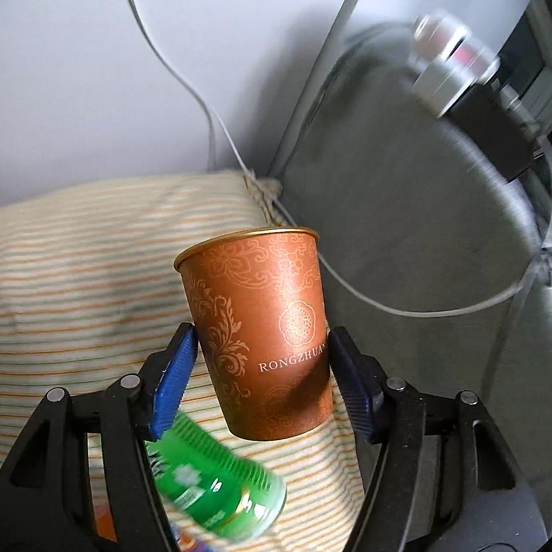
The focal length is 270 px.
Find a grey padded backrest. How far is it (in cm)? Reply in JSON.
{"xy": [416, 219], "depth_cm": 15.7}
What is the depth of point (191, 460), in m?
0.11
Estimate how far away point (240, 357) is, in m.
0.09
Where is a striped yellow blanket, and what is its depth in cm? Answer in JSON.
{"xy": [62, 288], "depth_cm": 17.7}
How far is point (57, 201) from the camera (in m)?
0.21
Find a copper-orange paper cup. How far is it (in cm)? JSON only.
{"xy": [252, 286], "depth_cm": 8.8}
